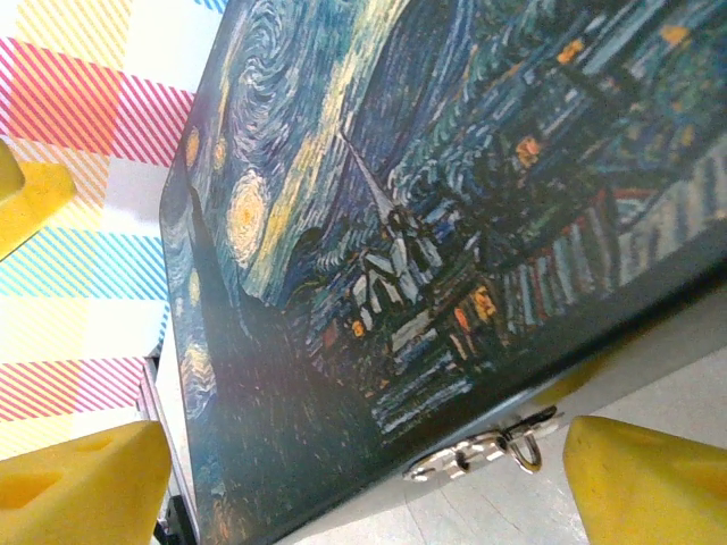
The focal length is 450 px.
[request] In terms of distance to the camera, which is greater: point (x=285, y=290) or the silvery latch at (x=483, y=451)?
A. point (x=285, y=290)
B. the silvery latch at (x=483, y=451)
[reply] A.
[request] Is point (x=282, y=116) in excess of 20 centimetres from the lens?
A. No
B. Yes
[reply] A.
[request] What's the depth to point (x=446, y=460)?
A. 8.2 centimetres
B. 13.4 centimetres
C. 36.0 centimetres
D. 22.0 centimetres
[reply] A.
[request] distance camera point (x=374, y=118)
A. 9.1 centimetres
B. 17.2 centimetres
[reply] A.
